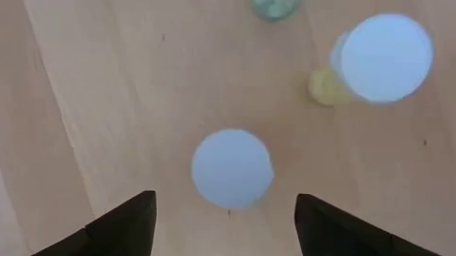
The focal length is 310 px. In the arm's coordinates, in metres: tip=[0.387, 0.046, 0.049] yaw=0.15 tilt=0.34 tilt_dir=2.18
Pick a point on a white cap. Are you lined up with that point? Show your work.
White cap: pixel (232, 174)
Going straight down, the gripper lands at: (227, 208)
Offset right in the picture ~ 0.002 m
Offset up in the picture ~ 0.013 m
Picture right, in the arm's axes = (cos(yaw), sin(yaw)) = (cos(0.15), sin(0.15)) = (0.989, 0.149)
Picture up, in the arm's axes = (-sin(yaw), cos(yaw)) = (-0.149, 0.989)
Move = offset right * picture right + offset up * picture up = 0.002 * (0.989, 0.149) + 0.013 * (-0.149, 0.989) = (0.000, 0.013) m
New position = tip + move = (0.387, 0.046) + (0.000, 0.013) = (0.387, 0.059) m
Distance to move = sqrt(0.000**2 + 0.013**2) = 0.013 m
Lined up (within 0.02 m)? 0.013 < 0.02, so yes
